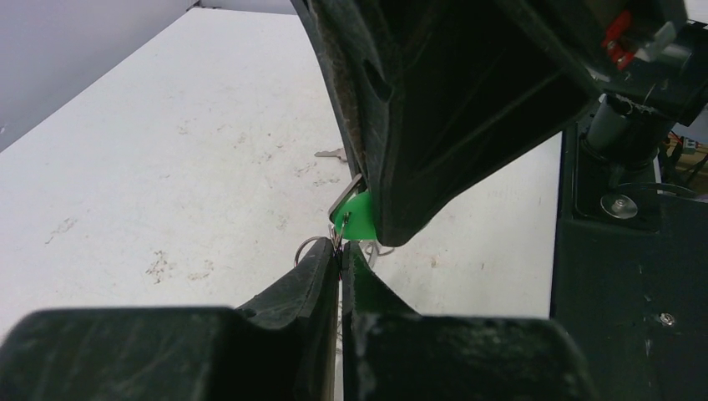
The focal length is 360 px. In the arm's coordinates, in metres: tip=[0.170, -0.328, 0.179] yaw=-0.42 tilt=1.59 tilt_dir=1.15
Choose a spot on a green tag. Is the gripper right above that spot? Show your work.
Green tag: pixel (360, 230)
Spot straight below the gripper: (339, 246)
Error right in the image ≈ 0.010 m
Error up in the image ≈ -0.008 m (measured parallel to the ground, though from here the point appears above the landing spot)
Image right, in the arm's axes = (cos(yaw), sin(yaw)) = (cos(-0.42), sin(-0.42)) = (0.913, -0.408)
Image up, in the arm's axes = (-sin(yaw), cos(yaw)) = (0.408, 0.913)
Move = error right × image right + error up × image up = 0.010 × (0.913, -0.408) + (-0.008) × (0.408, 0.913) = (0.006, -0.011) m
Goal = tip + move = (0.170, -0.328) + (0.006, -0.011) = (0.176, -0.339) m
Distance to move = √(0.006² + (-0.011)²) = 0.013 m
Lined up (within 0.02 m)? 0.013 < 0.02, so yes
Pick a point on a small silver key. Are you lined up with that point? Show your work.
Small silver key: pixel (326, 154)
Spot straight below the gripper: (339, 246)
Error right in the image ≈ -0.044 m
Error up in the image ≈ 0.236 m
Image right, in the arm's axes = (cos(yaw), sin(yaw)) = (cos(-0.42), sin(-0.42)) = (0.913, -0.408)
Image up, in the arm's axes = (-sin(yaw), cos(yaw)) = (0.408, 0.913)
Move = error right × image right + error up × image up = -0.044 × (0.913, -0.408) + 0.236 × (0.408, 0.913) = (0.056, 0.233) m
Goal = tip + move = (0.170, -0.328) + (0.056, 0.233) = (0.226, -0.095) m
Distance to move = √(0.056² + 0.233²) = 0.240 m
Lined up (within 0.02 m)? 0.240 ≥ 0.02, so no
